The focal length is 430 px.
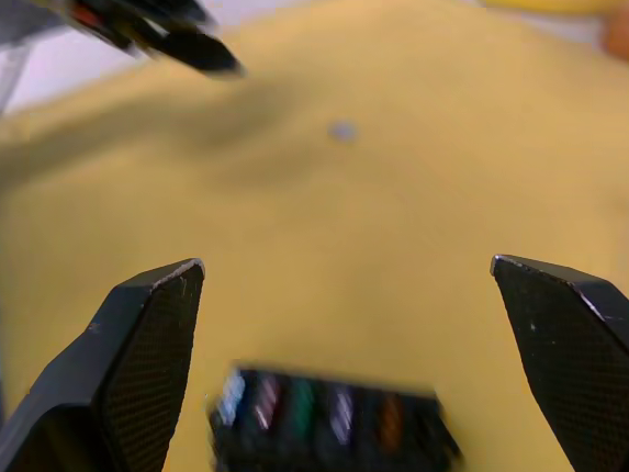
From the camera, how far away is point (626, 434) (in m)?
0.061

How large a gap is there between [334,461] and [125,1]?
28.1 cm

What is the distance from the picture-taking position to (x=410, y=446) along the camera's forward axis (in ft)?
0.519

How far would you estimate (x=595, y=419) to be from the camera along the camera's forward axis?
0.222 ft

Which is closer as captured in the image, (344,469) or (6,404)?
(344,469)

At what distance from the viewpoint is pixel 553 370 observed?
79mm

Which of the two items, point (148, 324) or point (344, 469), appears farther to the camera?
point (344, 469)

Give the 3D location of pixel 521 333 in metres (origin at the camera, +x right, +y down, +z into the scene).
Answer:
(0.044, 0.021, 0.092)

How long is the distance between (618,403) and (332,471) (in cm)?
12.1

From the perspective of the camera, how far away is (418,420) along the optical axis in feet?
0.537

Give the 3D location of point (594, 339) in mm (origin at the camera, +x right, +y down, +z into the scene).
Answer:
(44, 16, 68)

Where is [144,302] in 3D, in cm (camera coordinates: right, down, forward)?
(-2.7, 1.1, 7.0)

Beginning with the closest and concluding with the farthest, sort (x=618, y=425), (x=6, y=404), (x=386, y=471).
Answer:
1. (x=618, y=425)
2. (x=386, y=471)
3. (x=6, y=404)

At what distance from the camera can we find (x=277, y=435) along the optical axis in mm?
164

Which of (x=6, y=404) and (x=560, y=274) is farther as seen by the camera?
(x=6, y=404)

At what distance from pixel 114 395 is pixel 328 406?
0.124 metres

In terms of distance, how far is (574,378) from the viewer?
0.073 meters

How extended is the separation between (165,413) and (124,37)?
11.77 inches

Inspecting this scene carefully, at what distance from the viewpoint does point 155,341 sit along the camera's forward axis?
0.071 metres

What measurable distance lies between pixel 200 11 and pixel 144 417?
0.264 metres

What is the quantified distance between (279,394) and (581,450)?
12.1 cm

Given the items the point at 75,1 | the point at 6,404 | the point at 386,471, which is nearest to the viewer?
the point at 386,471

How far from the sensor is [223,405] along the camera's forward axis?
174 mm
